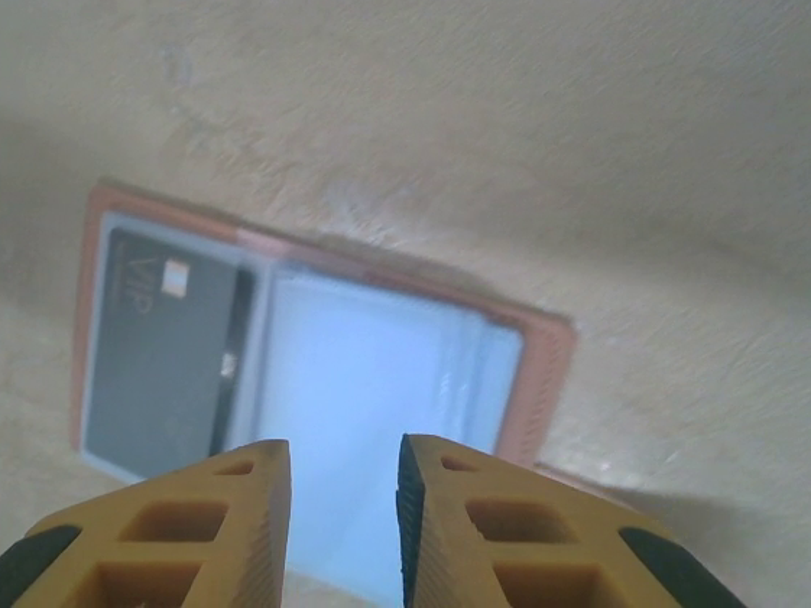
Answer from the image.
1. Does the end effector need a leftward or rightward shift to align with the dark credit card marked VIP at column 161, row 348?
Left, that's it.
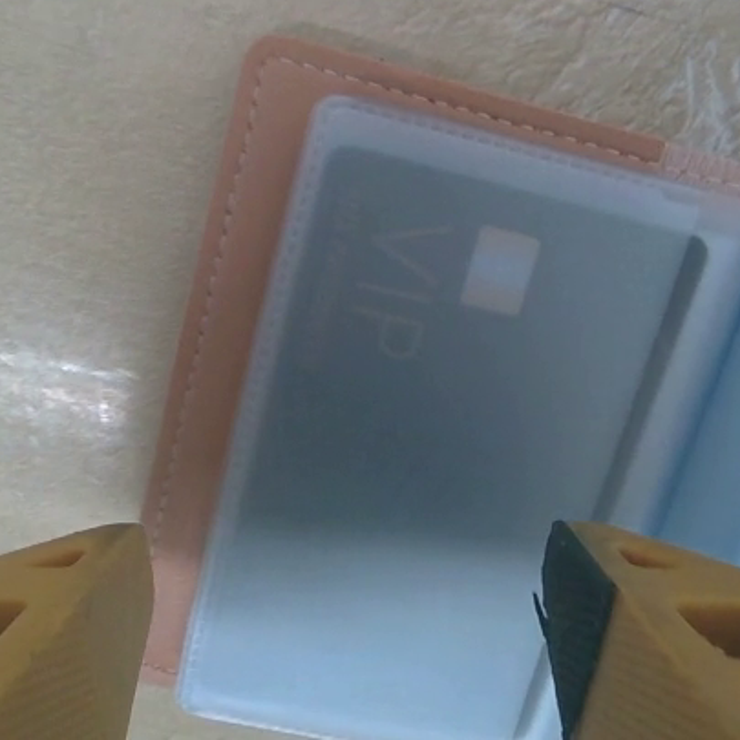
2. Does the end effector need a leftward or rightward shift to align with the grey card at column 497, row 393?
Right, that's it.
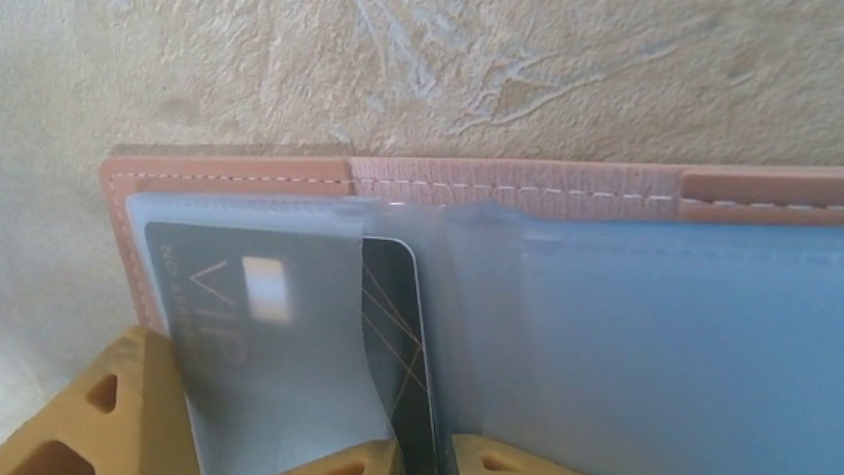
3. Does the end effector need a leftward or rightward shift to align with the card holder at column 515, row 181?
Right, that's it.
